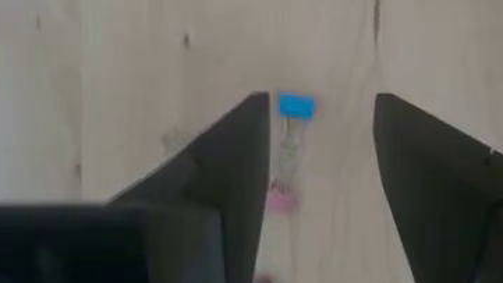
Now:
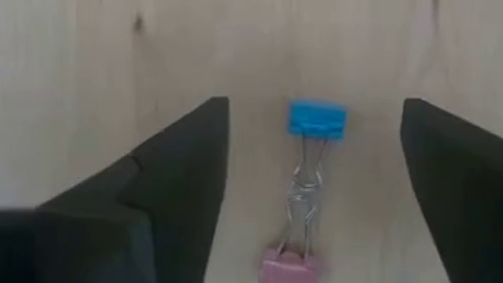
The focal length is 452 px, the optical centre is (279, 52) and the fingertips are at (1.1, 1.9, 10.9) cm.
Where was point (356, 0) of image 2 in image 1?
[324, 29]
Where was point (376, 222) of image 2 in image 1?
[332, 171]
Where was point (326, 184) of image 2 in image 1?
[301, 147]
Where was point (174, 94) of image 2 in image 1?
[207, 87]
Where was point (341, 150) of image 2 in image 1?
[311, 125]
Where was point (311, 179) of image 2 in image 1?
[292, 143]
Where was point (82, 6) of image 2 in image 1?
[150, 27]
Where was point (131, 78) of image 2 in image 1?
[180, 75]
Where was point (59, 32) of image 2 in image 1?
[135, 43]
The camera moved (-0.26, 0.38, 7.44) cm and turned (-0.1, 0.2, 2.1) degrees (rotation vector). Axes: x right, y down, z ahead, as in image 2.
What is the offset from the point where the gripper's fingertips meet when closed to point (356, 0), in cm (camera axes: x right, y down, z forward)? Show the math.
Match in image 1: (324, 29)
Lens distortion: small
With the camera's turn undone = (324, 29) rotated by (0.1, -0.2, -2.1) degrees = (322, 27)
Disparity in x = 322 - 356 = -34 px
Pixels from centre = 322 - 279 = 43 px
Depth = (focal length * move right - pixels from centre * move ahead) / disparity = (452 * (-0.26) - 43 * 7.44) / (-34) = (-117.52 - 319.92) / (-34) = -437.44 / (-34) = 12.9 cm
Right of the camera = (x - centre x) * depth / focal length = (356 - 279) * 12.9 / 452 = 2.2 cm
Down from the camera = (y - centre y) * depth / focal length = (0 - 52) * 12.9 / 452 = -1.5 cm
From the fingertips = (right, down, depth) - fingertips = (2.2, -1.5, 12.9) - (1.1, 1.9, 10.9) = (1.1, -3.4, 2.0) cm
Between the fingers? no
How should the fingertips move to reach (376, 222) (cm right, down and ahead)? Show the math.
Match in image 1: (332, 171)
Lens distortion: small
With the camera's turn undone = (332, 171) rotated by (0.1, -0.2, -2.1) degrees = (335, 168)
Disparity in y = 168 - 222 = -54 px
Pixels from centre = 168 - 52 = 116 px
Depth = (focal length * move down - pixels from centre * move ahead) / disparity = (452 * 0.38 - 116 * 7.44) / (-54) = (171.76 - 863.04) / (-54) = -691.28 / (-54) = 12.8 cm
Right of the camera = (x - centre x) * depth / focal length = (376 - 279) * 12.8 / 452 = 2.7 cm
Down from the camera = (y - centre y) * depth / focal length = (222 - 52) * 12.8 / 452 = 4.8 cm
From the fingertips = (right, down, depth) - fingertips = (2.7, 4.8, 12.8) - (1.1, 1.9, 10.9) = (1.6, 2.9, 1.9) cm
Between the fingers? no
